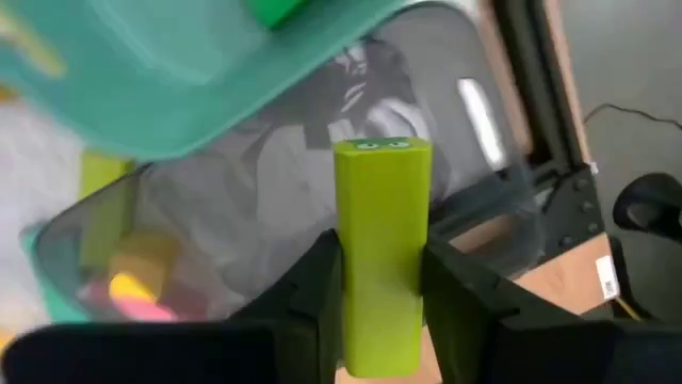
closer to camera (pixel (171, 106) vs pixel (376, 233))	pixel (376, 233)
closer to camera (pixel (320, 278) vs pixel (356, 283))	pixel (320, 278)
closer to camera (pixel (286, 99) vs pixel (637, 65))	pixel (286, 99)
